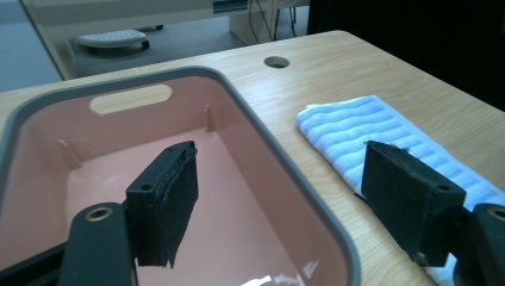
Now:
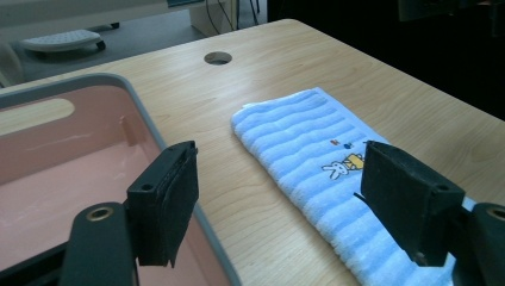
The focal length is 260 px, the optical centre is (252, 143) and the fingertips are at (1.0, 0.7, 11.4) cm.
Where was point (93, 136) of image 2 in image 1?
[178, 120]
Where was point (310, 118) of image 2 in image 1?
[369, 122]
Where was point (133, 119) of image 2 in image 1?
[218, 108]
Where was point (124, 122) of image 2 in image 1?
[208, 110]
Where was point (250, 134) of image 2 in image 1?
[316, 131]
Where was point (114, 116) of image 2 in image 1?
[201, 104]
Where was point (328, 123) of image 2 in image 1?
[386, 128]
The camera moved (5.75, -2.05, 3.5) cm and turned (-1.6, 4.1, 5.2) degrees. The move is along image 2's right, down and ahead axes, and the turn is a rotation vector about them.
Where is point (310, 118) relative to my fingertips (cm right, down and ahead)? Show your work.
In image 1: (369, 122)
Lens distortion: small
Without the rotation = (369, 122) rotated by (1.6, -4.1, -5.2) degrees = (345, 106)
Shift in x = 345 - 310 = 35 px
Pixels from centre = 345 - 252 = 93 px
Depth = (focal length · move right - pixels from centre · move ahead) / shift = (260 · 5.75 - 93 · 3.5) / 35 = (1495 - 325.5) / 35 = 1169.5 / 35 = 33.4 cm
Right of the camera = (x - centre x) · depth / focal length = (310 - 252) · 33.4 / 260 = 7.5 cm
Down from the camera = (y - centre y) · depth / focal length = (118 - 143) · 33.4 / 260 = -3.2 cm
From the fingertips = (right, down, depth) - fingertips = (7.5, -3.2, 33.4) - (1.0, 0.7, 11.4) = (6.5, -3.9, 22.0) cm
Between the fingers? no
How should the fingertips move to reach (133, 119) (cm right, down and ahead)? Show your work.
In image 1: (218, 108)
Lens distortion: small
Without the rotation = (218, 108) rotated by (1.6, -4.1, -5.2) degrees = (195, 104)
Shift in x = 195 - 133 = 62 px
Pixels from centre = 195 - 252 = -57 px
Depth = (focal length · move right - pixels from centre · move ahead) / shift = (260 · 5.75 - (-57) · 3.5) / 62 = (1495 - (-199.5)) / 62 = 1694.5 / 62 = 27.3 cm
Right of the camera = (x - centre x) · depth / focal length = (133 - 252) · 27.3 / 260 = -12.5 cm
Down from the camera = (y - centre y) · depth / focal length = (119 - 143) · 27.3 / 260 = -2.5 cm
From the fingertips = (right, down, depth) - fingertips = (-12.5, -2.5, 27.3) - (1.0, 0.7, 11.4) = (-13.5, -3.2, 15.9) cm
Between the fingers? no
